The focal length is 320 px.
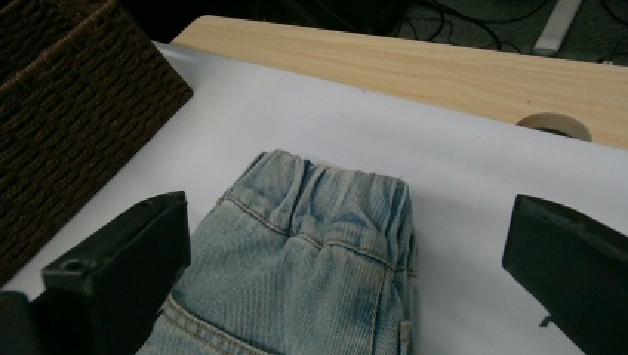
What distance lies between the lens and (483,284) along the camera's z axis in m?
0.18

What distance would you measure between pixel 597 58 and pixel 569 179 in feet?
3.77

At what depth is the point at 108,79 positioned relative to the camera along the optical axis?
31.1 centimetres

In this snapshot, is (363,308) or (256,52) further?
(256,52)

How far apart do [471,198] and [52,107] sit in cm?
35.6

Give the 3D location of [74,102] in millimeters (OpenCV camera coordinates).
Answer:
(-224, -70, 299)

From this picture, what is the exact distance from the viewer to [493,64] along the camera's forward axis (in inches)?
11.51

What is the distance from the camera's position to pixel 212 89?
1.255 ft

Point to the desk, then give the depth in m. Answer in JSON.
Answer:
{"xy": [445, 67], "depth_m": 0.310}

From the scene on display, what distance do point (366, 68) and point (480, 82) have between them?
0.11m

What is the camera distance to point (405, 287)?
16.0cm

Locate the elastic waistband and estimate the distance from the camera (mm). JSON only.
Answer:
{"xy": [333, 184], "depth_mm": 180}

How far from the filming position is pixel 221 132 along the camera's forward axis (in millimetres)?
334

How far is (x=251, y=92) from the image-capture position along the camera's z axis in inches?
13.92

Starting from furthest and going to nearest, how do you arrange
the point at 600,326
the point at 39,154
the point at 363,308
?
the point at 39,154 > the point at 363,308 > the point at 600,326

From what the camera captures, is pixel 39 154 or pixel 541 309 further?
pixel 39 154

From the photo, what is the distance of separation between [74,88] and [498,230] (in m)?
0.36

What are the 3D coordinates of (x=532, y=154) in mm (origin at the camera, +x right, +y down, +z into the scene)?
(146, -15, 213)

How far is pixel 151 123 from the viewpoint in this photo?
360 mm
